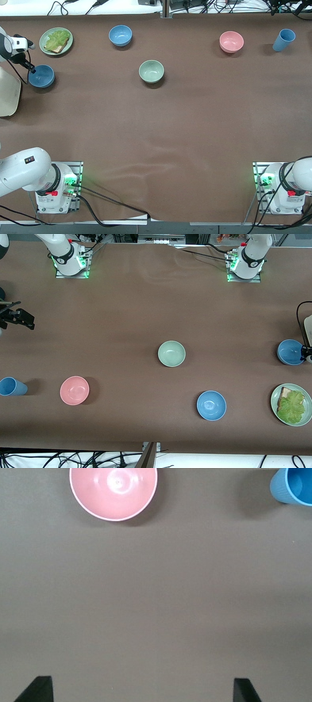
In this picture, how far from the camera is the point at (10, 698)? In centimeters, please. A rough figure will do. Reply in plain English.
60 centimetres, roughly.
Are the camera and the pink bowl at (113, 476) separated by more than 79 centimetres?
no
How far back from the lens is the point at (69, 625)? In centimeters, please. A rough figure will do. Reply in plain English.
57 centimetres, roughly.
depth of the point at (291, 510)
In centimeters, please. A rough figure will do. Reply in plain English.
It's roughly 51 centimetres from the lens.
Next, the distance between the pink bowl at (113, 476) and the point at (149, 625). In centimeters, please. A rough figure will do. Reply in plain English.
roughly 27 centimetres
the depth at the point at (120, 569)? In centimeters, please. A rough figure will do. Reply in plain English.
Roughly 54 centimetres.
